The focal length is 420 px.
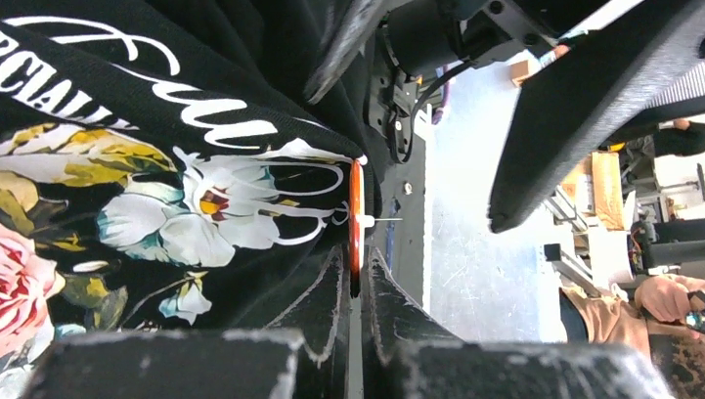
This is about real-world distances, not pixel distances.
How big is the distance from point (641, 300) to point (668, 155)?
4.44m

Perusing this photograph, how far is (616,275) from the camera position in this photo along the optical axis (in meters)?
0.87

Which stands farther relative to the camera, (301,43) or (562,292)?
(562,292)

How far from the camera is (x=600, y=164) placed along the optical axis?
1291 millimetres

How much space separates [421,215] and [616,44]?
273 millimetres

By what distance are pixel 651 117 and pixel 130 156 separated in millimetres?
4543

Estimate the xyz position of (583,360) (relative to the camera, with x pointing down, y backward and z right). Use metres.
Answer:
(0.012, -0.032, 0.018)

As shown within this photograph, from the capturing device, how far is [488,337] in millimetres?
472

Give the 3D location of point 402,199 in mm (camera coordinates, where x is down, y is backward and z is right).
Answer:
(0, -371, 44)

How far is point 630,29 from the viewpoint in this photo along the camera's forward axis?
12.7cm

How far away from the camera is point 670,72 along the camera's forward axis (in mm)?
122

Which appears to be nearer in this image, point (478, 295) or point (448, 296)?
point (448, 296)

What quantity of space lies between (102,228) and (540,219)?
2.272 ft

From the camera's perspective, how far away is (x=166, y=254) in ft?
0.50

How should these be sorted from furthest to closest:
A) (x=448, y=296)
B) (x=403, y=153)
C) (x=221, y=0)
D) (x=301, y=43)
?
(x=448, y=296)
(x=403, y=153)
(x=301, y=43)
(x=221, y=0)

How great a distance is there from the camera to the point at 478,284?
18.54 inches

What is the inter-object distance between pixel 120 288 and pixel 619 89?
0.570 feet

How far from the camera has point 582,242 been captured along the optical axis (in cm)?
90.9

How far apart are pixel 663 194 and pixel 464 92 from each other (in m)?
5.33

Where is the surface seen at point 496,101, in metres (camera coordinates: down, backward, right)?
(-0.146, -0.622, 0.213)

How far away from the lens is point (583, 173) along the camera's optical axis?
1.32 meters

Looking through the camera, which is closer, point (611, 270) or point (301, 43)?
point (301, 43)

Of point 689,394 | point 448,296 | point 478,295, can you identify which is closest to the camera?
point 448,296
